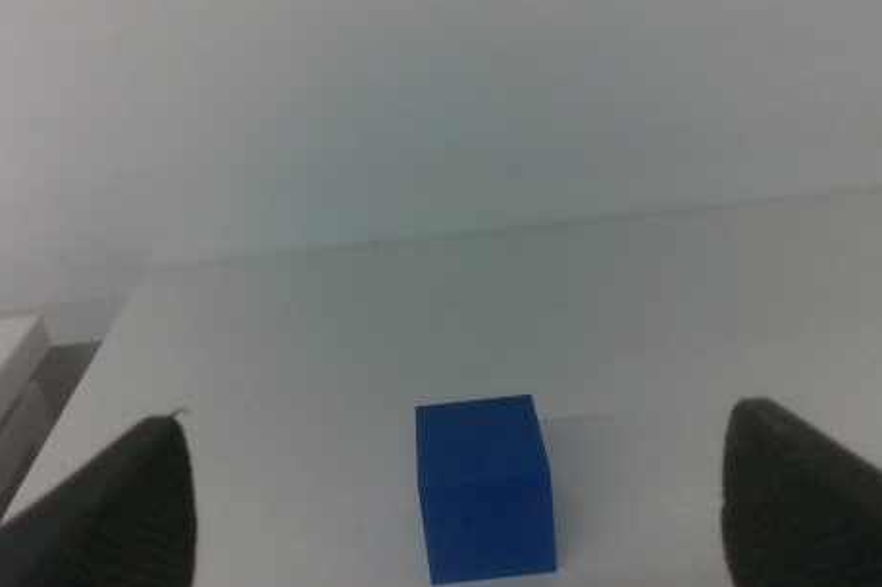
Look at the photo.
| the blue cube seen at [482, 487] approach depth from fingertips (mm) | 163 |
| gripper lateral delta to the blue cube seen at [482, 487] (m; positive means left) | -0.015 |
